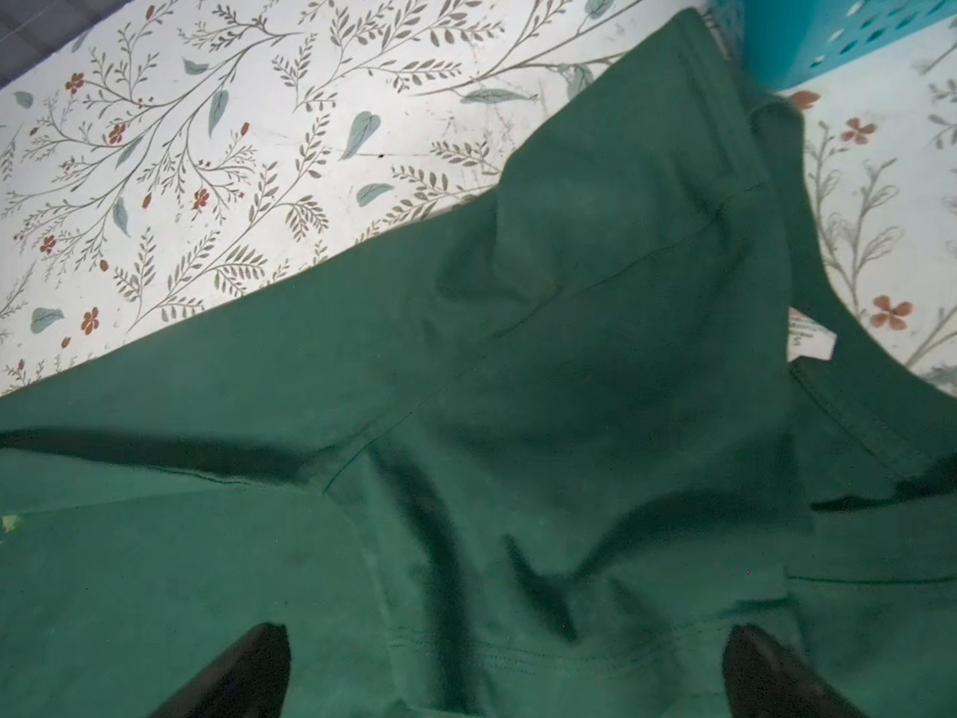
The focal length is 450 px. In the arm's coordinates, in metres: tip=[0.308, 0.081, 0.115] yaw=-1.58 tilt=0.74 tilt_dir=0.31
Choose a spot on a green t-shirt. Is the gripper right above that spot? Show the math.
Green t-shirt: at (493, 456)
Spot straight below the gripper: (564, 583)
Offset right in the image: about -0.030 m
Offset up in the image: about 0.047 m
Image right, in the arm's axes = (cos(yaw), sin(yaw)) = (cos(-1.58), sin(-1.58)) = (-0.009, -1.000)
Image up, in the arm's axes = (-sin(yaw), cos(yaw)) = (1.000, -0.009)
Move = offset right * image right + offset up * image up = -0.030 * (-0.009, -1.000) + 0.047 * (1.000, -0.009) = (0.047, 0.030) m
New position = tip + move = (0.308, 0.081) + (0.047, 0.030) = (0.355, 0.111) m
Length of the move = sqrt(0.047^2 + 0.030^2) = 0.056 m
Lined up (within 0.02 m)? 0.056 >= 0.02, so no
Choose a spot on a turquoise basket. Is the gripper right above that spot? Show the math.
Turquoise basket: at (792, 40)
Spot straight below the gripper: (564, 583)
Offset right in the image: about 0.095 m
Offset up in the image: about 0.186 m
Image right, in the arm's axes = (cos(yaw), sin(yaw)) = (cos(-1.58), sin(-1.58)) = (-0.009, -1.000)
Image up, in the arm's axes = (-sin(yaw), cos(yaw)) = (1.000, -0.009)
Move = offset right * image right + offset up * image up = 0.095 * (-0.009, -1.000) + 0.186 * (1.000, -0.009) = (0.185, -0.097) m
New position = tip + move = (0.308, 0.081) + (0.185, -0.097) = (0.493, -0.016) m
Length of the move = sqrt(0.185^2 + (-0.097)^2) = 0.209 m
Lined up (within 0.02 m)? 0.209 >= 0.02, so no
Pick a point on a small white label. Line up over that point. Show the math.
Small white label: at (810, 341)
Spot straight below the gripper: (564, 583)
Offset right in the image: about 0.096 m
Offset up in the image: about 0.084 m
Image right, in the arm's axes = (cos(yaw), sin(yaw)) = (cos(-1.58), sin(-1.58)) = (-0.009, -1.000)
Image up, in the arm's axes = (-sin(yaw), cos(yaw)) = (1.000, -0.009)
Move = offset right * image right + offset up * image up = 0.096 * (-0.009, -1.000) + 0.084 * (1.000, -0.009) = (0.083, -0.097) m
New position = tip + move = (0.308, 0.081) + (0.083, -0.097) = (0.391, -0.016) m
Length of the move = sqrt(0.083^2 + (-0.097)^2) = 0.128 m
Already lined up (within 0.02 m)? 0.128 >= 0.02, so no
